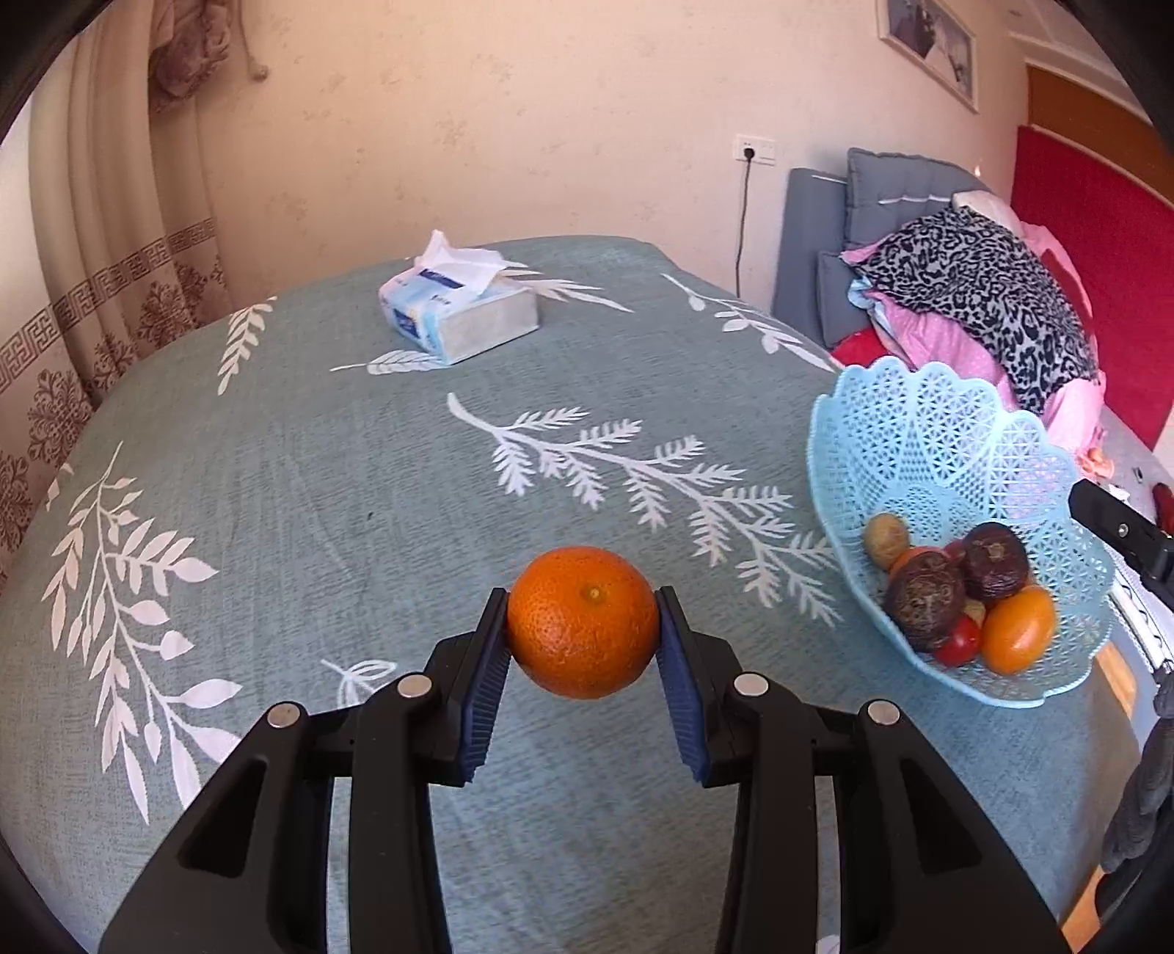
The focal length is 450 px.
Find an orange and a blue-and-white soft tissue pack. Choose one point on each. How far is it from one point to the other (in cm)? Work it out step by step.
Orange: pixel (580, 614), depth ≈ 10.0 cm
Blue-and-white soft tissue pack: pixel (454, 303), depth ≈ 30.7 cm
Difference across the image ≈ 18.9 cm
Depth difference = 30.7 − 10.0 = 20.7 cm
Distance = √(difference across the image² + depth difference²) = √(18.9² + 20.7²) = 28.0 cm
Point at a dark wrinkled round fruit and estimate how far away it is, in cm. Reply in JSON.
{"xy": [927, 594], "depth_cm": 13.6}
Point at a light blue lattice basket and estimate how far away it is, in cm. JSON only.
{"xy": [927, 445], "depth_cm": 23.0}
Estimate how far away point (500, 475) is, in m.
0.247
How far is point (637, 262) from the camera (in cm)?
48.7
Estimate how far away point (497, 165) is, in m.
0.897
